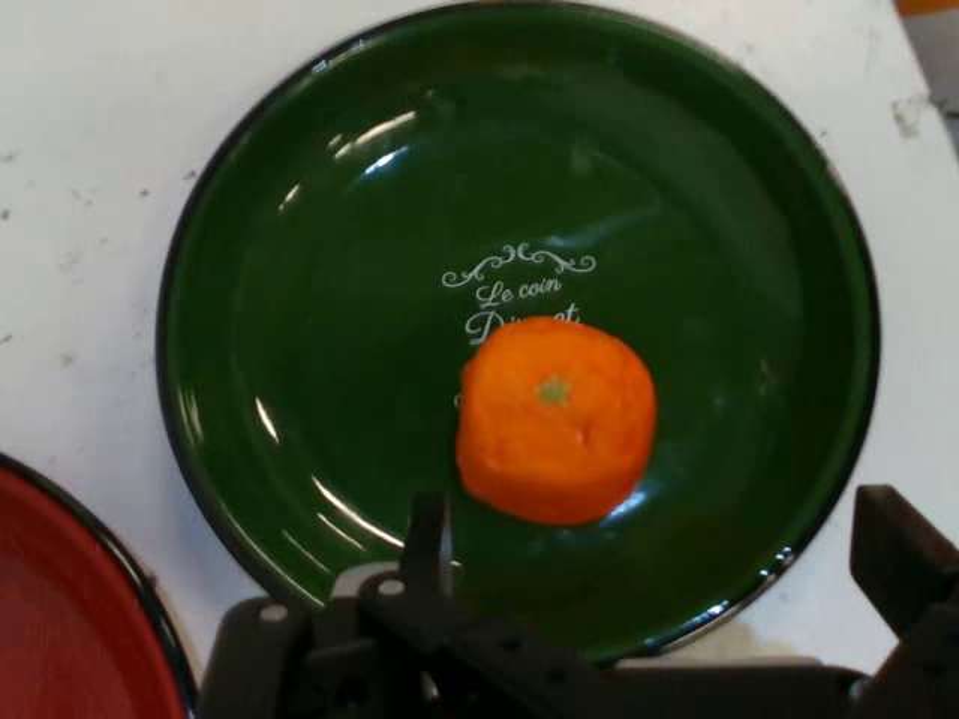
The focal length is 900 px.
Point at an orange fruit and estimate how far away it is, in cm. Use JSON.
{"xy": [556, 420], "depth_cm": 25.3}
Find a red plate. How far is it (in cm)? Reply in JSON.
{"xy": [60, 598], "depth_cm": 27.8}
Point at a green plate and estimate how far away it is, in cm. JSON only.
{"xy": [300, 298], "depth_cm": 31.5}
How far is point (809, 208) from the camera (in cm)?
29.3
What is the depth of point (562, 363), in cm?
25.8
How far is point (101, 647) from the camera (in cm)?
27.5
